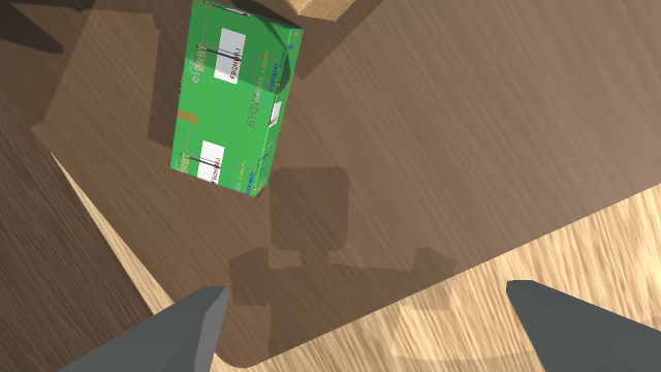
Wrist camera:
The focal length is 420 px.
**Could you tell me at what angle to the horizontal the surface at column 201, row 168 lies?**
0 deg

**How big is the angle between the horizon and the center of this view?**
68 deg

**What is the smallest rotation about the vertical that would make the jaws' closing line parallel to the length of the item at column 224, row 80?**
73 deg

